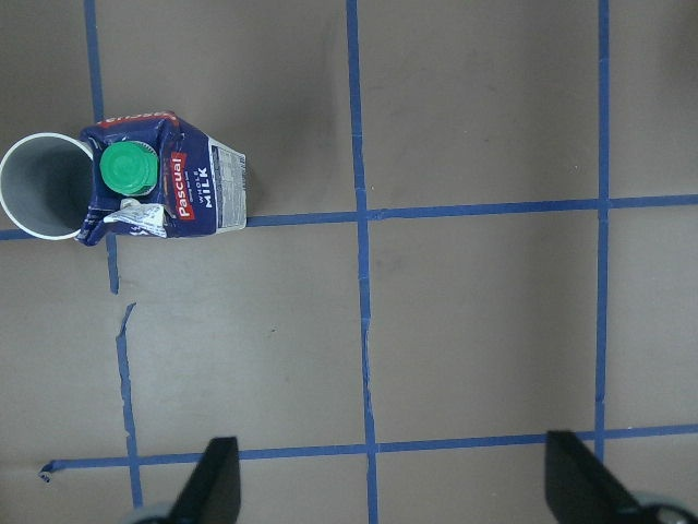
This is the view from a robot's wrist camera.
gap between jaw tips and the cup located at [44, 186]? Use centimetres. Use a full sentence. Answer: The gap between the jaw tips and the cup located at [44, 186] is about 42cm.
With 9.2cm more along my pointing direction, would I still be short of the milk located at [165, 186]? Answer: Yes.
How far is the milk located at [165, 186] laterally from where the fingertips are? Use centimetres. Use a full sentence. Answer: The side offset from the fingertips to the milk located at [165, 186] works out to 12cm left.
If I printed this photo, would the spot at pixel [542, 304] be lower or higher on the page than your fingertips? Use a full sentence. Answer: In the photo, the spot at pixel [542, 304] appears higher than the fingertips.
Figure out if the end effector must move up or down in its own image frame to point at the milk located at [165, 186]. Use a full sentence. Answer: In the camera picture, the vertical way to aim at the milk located at [165, 186] is up.
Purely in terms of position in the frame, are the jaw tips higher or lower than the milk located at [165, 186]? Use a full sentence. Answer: In the frame, the jaw tips appear lower than the milk located at [165, 186].
